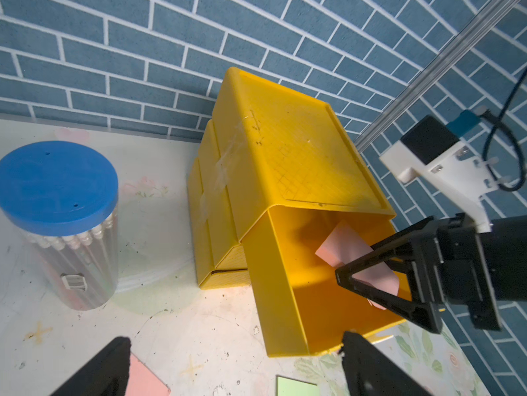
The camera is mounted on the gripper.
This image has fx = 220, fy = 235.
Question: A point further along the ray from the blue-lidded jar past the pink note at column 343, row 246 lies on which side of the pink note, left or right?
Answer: right

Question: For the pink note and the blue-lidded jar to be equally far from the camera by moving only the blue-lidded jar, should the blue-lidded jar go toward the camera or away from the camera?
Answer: away from the camera

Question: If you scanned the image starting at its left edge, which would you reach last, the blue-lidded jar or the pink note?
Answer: the pink note

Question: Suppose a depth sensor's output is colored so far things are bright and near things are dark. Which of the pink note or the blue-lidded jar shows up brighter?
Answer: the pink note

